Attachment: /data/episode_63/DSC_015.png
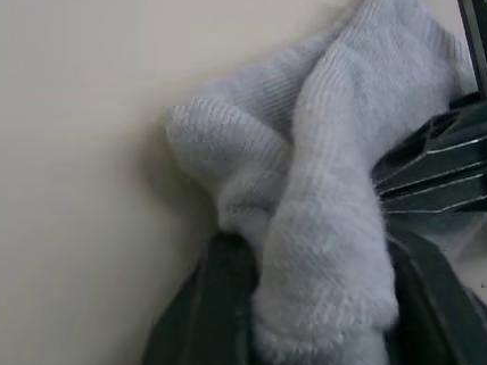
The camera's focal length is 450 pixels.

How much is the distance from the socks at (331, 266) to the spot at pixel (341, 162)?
1.9cm.
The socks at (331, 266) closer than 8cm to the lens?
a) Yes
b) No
a)
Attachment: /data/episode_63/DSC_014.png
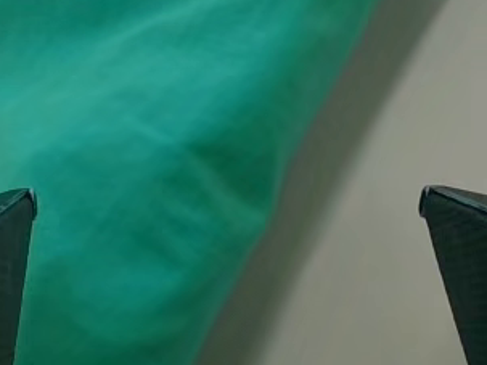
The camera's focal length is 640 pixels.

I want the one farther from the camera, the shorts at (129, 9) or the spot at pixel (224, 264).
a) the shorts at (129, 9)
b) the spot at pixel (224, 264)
a)
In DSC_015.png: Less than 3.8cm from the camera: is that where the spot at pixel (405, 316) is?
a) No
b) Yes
a)
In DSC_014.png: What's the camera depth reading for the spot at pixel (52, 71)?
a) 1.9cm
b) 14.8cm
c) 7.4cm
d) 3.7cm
b)
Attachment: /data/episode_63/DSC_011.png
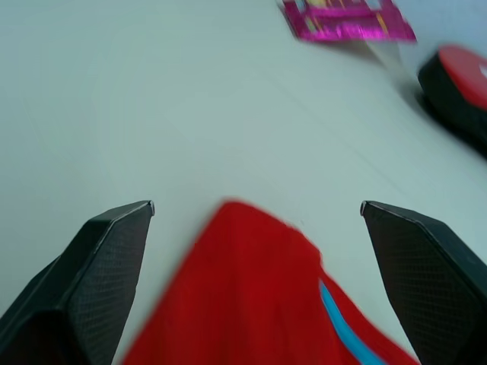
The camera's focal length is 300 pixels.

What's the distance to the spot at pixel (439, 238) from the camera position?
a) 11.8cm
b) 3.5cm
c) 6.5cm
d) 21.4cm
c)
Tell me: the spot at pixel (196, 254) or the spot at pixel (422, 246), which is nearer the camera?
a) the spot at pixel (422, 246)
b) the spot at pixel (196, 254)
a)
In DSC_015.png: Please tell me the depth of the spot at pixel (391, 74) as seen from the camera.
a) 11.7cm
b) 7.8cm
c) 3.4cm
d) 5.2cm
a)
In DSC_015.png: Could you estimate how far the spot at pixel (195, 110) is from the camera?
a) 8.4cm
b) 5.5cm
a)
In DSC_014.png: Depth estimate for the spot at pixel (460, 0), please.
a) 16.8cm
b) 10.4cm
a)
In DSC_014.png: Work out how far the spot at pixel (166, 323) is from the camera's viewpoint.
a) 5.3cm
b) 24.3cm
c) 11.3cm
c)
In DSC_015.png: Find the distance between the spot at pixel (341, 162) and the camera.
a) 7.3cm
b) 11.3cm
a)
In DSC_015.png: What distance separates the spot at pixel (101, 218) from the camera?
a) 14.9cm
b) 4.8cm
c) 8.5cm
c)
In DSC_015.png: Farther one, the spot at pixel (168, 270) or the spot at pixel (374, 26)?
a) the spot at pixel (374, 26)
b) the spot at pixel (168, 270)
a)
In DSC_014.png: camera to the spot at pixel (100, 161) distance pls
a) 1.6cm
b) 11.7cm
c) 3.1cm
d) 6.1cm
b)
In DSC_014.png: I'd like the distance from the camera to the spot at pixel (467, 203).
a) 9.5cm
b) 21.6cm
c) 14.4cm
a)
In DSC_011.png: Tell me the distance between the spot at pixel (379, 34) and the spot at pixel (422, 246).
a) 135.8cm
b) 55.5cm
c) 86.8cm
b)
